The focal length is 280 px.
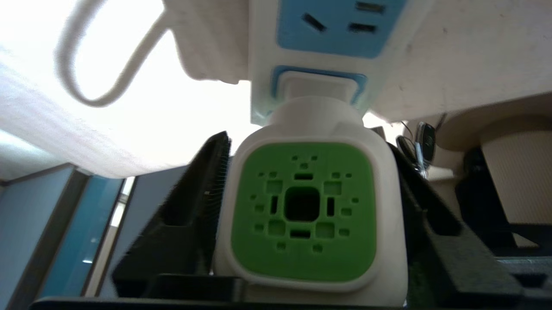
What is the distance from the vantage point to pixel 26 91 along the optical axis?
0.583ft

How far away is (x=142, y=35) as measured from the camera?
0.443ft

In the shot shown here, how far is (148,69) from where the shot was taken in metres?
0.156

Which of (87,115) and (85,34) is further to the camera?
(87,115)

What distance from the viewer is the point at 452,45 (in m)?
0.126

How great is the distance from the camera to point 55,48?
145mm

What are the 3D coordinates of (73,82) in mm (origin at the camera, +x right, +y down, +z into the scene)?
(-125, -45, 169)

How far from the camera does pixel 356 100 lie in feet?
0.402

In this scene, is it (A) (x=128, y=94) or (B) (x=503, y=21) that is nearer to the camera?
(B) (x=503, y=21)

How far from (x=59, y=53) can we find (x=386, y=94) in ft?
0.586

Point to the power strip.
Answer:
[263, 64]

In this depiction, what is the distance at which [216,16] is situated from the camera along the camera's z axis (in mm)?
122

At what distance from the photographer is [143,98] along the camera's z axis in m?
0.181

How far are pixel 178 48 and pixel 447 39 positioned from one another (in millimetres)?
127

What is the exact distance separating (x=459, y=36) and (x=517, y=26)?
0.022 m

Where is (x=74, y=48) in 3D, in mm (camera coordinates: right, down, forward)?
(-106, -56, 145)

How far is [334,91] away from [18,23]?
152 mm

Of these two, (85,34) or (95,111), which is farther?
(95,111)
